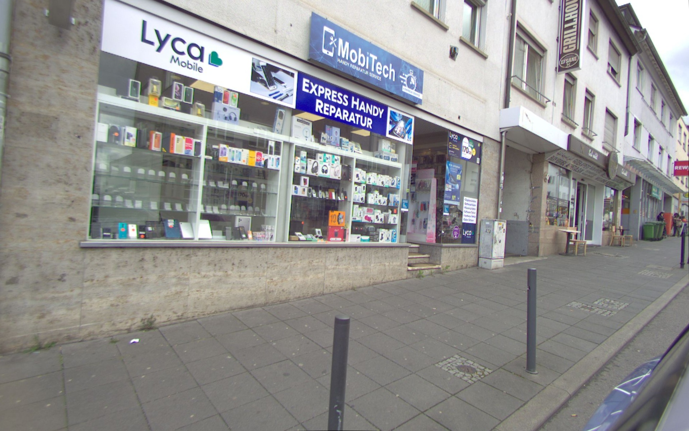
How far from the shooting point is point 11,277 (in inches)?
118

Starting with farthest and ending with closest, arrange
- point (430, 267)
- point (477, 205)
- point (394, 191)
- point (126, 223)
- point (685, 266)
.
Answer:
point (685, 266) → point (477, 205) → point (430, 267) → point (394, 191) → point (126, 223)

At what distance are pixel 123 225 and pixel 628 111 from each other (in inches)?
814

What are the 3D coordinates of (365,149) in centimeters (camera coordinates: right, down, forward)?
(43, -103, 614)

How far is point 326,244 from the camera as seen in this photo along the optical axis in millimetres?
5168

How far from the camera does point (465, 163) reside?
8486 mm

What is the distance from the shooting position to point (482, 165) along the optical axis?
26.7ft

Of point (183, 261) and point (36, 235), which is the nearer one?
point (36, 235)

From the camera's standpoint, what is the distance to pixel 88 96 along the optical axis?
3.32 m

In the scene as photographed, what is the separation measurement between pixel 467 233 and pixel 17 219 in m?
7.31

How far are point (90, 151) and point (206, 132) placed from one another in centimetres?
115

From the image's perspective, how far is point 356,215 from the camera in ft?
18.5

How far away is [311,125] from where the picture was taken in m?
5.12

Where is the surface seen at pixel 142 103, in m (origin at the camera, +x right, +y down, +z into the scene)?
(-2.09, -1.10, 3.78)

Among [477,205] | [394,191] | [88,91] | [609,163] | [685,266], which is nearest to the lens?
[88,91]

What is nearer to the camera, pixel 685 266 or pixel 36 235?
pixel 36 235

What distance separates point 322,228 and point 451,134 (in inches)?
138

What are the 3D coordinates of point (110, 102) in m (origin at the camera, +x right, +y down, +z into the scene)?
(-2.22, -1.01, 3.46)

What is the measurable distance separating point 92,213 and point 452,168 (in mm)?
6216

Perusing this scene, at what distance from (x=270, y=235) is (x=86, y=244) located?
2.00 meters

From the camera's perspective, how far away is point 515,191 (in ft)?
36.4

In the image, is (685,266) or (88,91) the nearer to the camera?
(88,91)

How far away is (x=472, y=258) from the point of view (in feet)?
26.1
